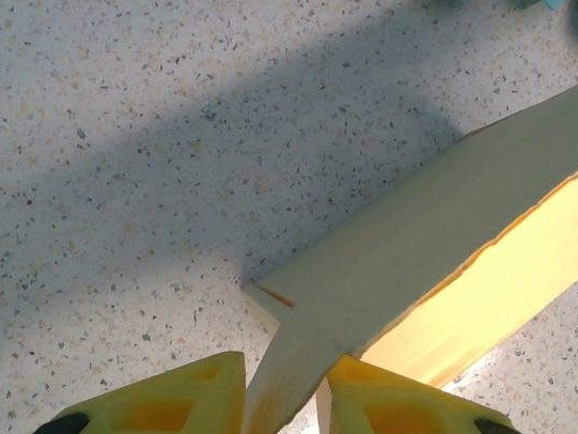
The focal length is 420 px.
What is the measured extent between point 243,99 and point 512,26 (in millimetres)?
174

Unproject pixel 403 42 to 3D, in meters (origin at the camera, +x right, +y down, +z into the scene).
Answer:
(0.066, -0.101, 0.242)

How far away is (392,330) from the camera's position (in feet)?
0.32

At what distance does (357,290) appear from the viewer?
11.5 centimetres

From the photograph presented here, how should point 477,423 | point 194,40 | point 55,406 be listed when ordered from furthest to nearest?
point 194,40
point 55,406
point 477,423

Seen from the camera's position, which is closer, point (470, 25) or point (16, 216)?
point (16, 216)

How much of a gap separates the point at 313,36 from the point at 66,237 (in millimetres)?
167

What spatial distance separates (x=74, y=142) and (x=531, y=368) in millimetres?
271

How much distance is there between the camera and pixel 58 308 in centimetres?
19.1

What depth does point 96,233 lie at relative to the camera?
19.8cm

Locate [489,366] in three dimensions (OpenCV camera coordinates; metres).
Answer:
(0.109, 0.081, 0.228)

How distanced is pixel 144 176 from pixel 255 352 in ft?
0.34

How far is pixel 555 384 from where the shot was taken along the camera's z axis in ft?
0.77

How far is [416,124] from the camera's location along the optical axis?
23.7 centimetres

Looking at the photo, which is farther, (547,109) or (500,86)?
(500,86)

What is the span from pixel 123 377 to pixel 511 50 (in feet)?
0.93

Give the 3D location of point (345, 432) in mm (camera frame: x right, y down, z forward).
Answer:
(8, 32, 61)

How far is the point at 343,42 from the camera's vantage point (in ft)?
0.77

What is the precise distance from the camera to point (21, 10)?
0.20m

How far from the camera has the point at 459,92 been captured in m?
0.24

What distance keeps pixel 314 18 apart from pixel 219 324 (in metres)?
0.17

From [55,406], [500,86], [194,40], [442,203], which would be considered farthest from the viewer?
[500,86]

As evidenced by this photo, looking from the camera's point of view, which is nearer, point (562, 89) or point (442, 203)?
point (442, 203)
